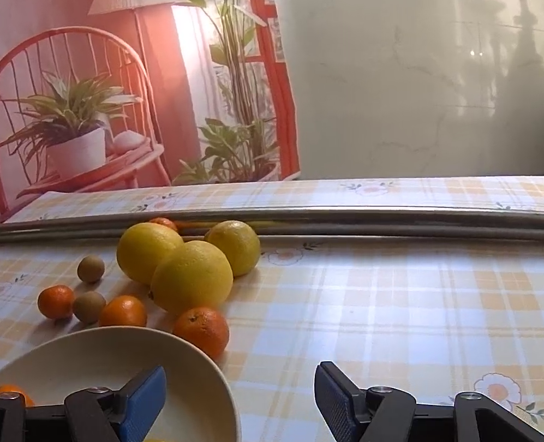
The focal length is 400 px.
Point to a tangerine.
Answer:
[24, 398]

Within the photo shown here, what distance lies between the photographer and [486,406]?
0.256 ft

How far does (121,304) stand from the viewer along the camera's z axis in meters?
0.280

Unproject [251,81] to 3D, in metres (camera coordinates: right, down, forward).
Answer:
(-0.054, -0.409, 1.138)

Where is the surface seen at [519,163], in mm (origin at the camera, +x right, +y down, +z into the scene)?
(915, -240, 1301)

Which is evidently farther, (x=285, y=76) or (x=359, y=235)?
(x=285, y=76)

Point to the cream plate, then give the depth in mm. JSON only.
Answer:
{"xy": [204, 374], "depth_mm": 219}

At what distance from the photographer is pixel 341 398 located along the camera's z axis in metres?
0.097

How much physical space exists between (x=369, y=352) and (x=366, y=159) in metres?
1.261

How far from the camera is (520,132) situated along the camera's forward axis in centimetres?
125.4

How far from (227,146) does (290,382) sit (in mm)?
953

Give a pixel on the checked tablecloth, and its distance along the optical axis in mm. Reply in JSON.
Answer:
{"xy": [450, 320], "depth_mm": 258}

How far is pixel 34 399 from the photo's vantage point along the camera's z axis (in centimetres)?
22.6

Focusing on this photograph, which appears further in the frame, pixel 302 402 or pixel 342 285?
pixel 342 285

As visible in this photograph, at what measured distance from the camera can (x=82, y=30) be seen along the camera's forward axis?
752 mm

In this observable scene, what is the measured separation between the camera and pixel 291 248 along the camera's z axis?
1.237 feet

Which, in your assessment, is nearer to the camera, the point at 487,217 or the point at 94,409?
the point at 94,409

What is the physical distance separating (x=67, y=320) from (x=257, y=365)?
18.3cm

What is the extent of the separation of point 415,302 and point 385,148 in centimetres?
120.7

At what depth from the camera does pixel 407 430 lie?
73 mm
